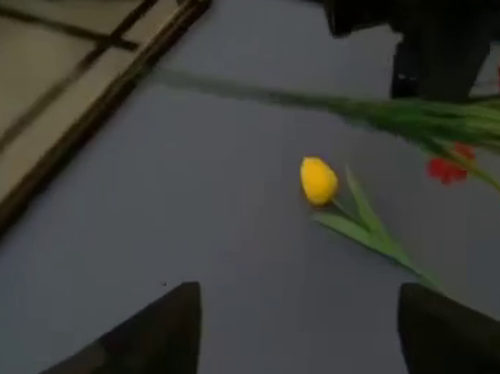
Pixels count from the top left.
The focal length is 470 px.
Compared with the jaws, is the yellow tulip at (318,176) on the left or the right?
Right.

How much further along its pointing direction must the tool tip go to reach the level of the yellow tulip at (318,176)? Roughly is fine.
The yellow tulip at (318,176) is 36 centimeters ahead.

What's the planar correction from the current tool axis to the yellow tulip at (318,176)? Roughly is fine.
Move 4 centimeters right and 6 centimeters down.

